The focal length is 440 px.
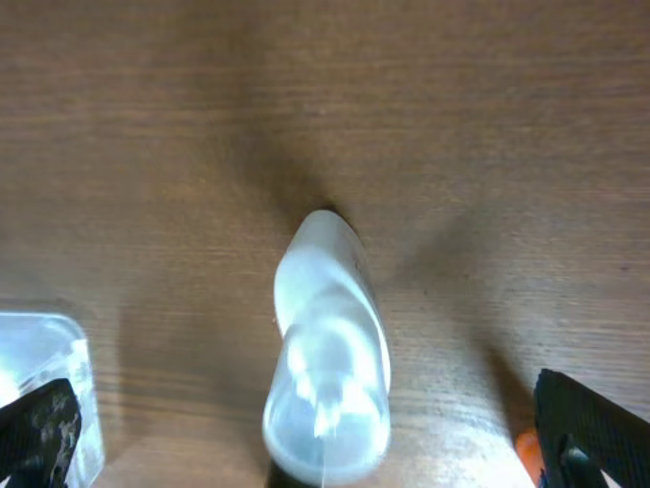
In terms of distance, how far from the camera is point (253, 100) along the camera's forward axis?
223mm

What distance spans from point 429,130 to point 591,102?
2.98 inches

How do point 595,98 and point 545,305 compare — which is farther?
point 545,305

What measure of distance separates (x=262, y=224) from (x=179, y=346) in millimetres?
90

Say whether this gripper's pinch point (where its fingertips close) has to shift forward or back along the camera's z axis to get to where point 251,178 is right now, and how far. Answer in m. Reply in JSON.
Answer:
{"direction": "forward", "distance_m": 0.136}

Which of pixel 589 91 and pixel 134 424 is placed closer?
pixel 589 91

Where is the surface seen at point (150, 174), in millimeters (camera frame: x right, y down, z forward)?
(-95, -38, 232)

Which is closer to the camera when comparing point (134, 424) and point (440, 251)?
point (440, 251)

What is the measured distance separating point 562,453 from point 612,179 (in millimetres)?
187

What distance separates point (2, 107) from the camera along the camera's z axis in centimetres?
22.7

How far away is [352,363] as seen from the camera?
12.1 cm

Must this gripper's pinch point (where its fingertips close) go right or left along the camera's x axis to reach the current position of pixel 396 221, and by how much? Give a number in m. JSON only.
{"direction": "right", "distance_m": 0.045}

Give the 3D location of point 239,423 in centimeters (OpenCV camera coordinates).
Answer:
(-5.3, 10.9, 26.3)

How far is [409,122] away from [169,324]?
0.173m

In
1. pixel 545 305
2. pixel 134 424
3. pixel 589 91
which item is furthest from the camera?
pixel 134 424

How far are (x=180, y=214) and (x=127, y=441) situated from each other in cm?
15.3

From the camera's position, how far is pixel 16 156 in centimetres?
23.2

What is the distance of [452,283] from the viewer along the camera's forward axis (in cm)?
24.0

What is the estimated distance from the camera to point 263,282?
9.57 inches

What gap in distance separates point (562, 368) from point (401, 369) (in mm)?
86

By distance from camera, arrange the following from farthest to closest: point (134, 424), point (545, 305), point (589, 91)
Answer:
point (134, 424) → point (545, 305) → point (589, 91)

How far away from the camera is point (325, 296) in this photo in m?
0.132

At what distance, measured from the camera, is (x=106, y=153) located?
231 mm

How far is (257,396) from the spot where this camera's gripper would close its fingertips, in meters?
0.176

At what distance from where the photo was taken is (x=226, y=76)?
8.68 inches

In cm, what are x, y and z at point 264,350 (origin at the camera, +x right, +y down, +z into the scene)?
(-3.5, 6.1, 25.2)

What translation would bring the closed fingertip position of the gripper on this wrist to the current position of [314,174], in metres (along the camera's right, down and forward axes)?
(0.002, -0.071, 0.135)
